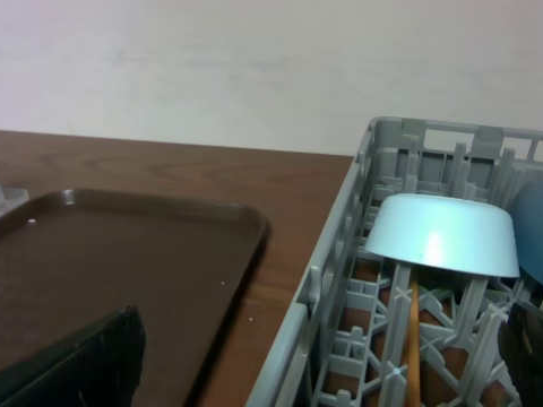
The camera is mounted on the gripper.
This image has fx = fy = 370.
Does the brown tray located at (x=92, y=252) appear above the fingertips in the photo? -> Yes.
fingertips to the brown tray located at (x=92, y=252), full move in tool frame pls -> Left: 0.235 meters, down: 0.134 meters and forward: 0.249 meters.
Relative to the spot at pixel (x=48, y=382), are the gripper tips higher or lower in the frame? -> Higher.
